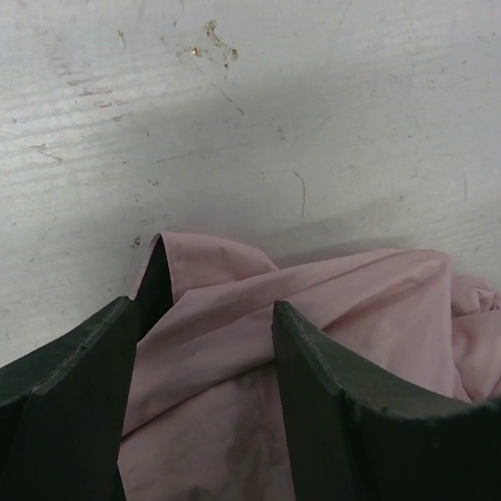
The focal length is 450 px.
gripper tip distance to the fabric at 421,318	70 mm
